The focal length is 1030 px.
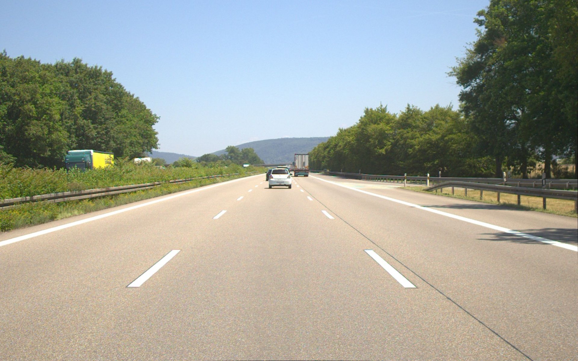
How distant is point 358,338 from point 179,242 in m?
11.8

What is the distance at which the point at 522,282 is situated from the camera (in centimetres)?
1376

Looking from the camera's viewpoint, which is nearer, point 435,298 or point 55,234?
point 435,298

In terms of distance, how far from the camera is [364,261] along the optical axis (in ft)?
55.5

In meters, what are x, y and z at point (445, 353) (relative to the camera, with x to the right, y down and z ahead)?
(1.31, 1.45, 8.50)

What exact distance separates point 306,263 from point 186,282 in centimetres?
329

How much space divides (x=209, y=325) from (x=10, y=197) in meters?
16.4

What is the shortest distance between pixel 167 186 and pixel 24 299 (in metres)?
45.9

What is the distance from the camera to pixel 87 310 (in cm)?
1098

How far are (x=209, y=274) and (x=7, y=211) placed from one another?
34.7 ft

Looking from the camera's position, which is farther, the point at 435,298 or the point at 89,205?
the point at 89,205

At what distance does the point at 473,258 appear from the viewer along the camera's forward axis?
17.5m

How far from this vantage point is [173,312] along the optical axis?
35.7 ft

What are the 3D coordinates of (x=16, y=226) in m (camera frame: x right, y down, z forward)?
(-6.47, 1.17, 24.67)

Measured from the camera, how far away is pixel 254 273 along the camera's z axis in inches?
588

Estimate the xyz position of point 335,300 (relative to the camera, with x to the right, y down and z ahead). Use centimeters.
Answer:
(57, 144, 1209)

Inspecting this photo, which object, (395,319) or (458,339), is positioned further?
(395,319)

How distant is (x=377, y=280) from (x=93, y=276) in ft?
13.1

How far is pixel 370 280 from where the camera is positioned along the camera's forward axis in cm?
1403

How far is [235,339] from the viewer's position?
923 centimetres

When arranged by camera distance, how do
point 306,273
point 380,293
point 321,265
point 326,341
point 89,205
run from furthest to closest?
point 89,205, point 321,265, point 306,273, point 380,293, point 326,341

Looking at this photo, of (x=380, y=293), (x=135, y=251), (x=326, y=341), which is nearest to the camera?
(x=326, y=341)

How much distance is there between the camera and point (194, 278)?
14276 mm
